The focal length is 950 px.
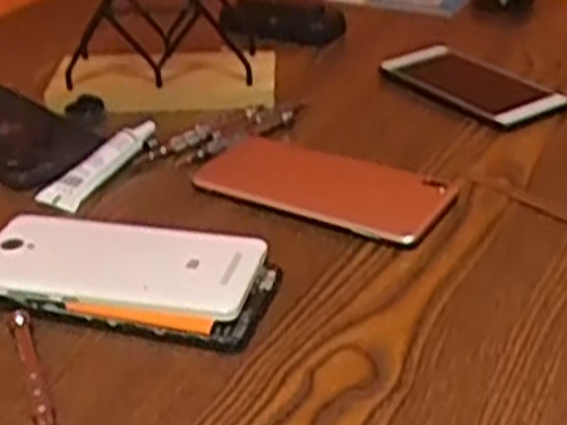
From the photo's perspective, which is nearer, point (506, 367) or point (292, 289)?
point (506, 367)

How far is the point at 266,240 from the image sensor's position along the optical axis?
531 mm

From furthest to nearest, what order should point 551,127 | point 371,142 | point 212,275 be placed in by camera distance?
point 371,142, point 551,127, point 212,275

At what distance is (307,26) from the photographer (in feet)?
2.677

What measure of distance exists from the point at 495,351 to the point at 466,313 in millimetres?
37

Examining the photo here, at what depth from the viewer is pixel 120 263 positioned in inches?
19.52

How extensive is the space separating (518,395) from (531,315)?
0.210 ft

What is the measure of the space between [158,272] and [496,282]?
0.587 ft

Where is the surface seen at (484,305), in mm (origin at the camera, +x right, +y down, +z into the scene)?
(104, 48, 491)

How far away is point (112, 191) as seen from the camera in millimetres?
605

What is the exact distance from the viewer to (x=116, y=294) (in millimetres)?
476

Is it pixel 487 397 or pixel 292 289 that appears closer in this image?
pixel 487 397

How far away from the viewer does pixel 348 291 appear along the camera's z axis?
0.503 metres

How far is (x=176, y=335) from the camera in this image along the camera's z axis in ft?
1.522

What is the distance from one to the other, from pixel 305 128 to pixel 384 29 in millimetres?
116

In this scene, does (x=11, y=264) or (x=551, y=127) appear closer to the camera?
(x=11, y=264)

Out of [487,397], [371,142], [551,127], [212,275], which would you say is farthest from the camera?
[371,142]

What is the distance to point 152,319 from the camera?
1.533 feet

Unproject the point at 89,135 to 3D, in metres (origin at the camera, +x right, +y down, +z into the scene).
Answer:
(-0.135, -0.054, 0.658)

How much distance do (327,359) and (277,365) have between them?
0.081ft

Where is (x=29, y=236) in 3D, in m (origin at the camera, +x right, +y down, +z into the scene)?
(-0.142, 0.013, 0.526)

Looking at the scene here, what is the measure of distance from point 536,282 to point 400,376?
0.107 metres

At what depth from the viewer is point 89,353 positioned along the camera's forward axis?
45.7 centimetres
